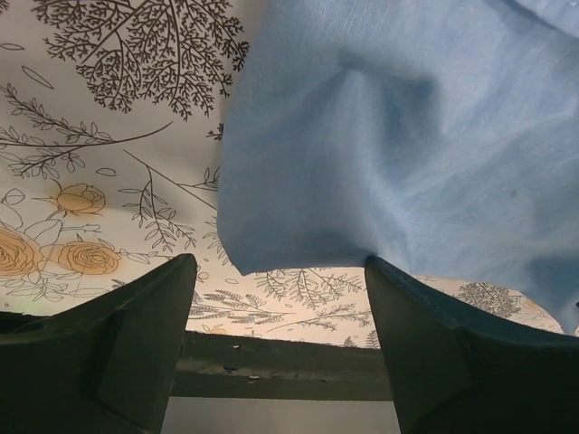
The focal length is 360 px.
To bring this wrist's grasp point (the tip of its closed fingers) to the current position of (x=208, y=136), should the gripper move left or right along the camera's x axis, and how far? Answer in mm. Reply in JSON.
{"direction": "left", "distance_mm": 26}

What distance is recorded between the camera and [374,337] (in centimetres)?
28.1

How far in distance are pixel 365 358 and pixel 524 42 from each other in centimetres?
26.6

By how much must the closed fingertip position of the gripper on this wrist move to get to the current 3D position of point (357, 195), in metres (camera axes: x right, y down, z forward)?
(0.034, -0.028, 0.003)

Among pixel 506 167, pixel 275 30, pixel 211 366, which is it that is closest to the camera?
pixel 275 30

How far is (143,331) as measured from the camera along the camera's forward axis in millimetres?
95

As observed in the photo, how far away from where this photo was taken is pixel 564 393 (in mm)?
49

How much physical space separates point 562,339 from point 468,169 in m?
0.105

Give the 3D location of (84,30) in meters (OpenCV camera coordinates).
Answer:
(-0.058, -0.055, 0.102)

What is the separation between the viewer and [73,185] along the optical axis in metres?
0.141

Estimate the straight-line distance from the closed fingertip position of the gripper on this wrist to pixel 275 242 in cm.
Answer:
1.7

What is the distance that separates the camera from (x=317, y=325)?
0.254 meters

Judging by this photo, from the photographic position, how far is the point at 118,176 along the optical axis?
0.140m

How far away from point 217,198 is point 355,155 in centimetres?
6.1

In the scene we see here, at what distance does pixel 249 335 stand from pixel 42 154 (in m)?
0.175

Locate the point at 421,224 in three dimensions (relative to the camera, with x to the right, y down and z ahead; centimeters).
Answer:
(7.0, 0.2, 17.9)

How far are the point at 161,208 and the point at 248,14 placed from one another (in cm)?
8.7

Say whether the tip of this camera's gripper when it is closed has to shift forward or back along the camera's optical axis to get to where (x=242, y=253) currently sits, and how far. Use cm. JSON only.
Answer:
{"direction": "forward", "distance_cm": 2.1}

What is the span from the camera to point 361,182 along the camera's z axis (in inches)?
5.86

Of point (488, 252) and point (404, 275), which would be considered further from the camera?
point (488, 252)

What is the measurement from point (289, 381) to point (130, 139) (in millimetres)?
272

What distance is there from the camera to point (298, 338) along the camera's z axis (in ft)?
0.871

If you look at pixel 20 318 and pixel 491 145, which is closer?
pixel 491 145

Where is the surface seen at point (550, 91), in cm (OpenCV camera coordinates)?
(9.8, -4.7, 12.9)

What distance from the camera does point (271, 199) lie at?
15.1 cm

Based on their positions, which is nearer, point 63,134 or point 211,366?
point 63,134

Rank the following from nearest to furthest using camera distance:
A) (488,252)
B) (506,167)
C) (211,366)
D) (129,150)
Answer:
(129,150) < (506,167) < (488,252) < (211,366)
